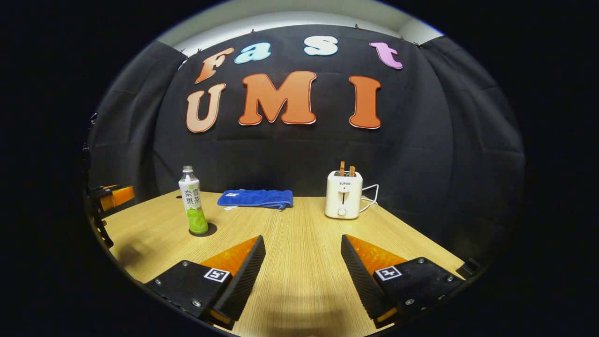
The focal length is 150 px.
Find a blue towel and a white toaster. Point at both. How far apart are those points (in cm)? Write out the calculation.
Blue towel: pixel (263, 198), depth ≈ 63.8 cm
White toaster: pixel (344, 186), depth ≈ 46.6 cm
Difference in the image plane ≈ 31.9 cm
Depth difference = 63.8 − 46.6 = 17.2 cm
Total distance = √(difference in the image plane² + depth difference²) = √(31.9² + 17.2²) = 36.2 cm
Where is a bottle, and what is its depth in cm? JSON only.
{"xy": [190, 181], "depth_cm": 31.6}
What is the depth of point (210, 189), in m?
0.77
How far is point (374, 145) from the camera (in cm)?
66.3
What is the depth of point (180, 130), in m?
0.68
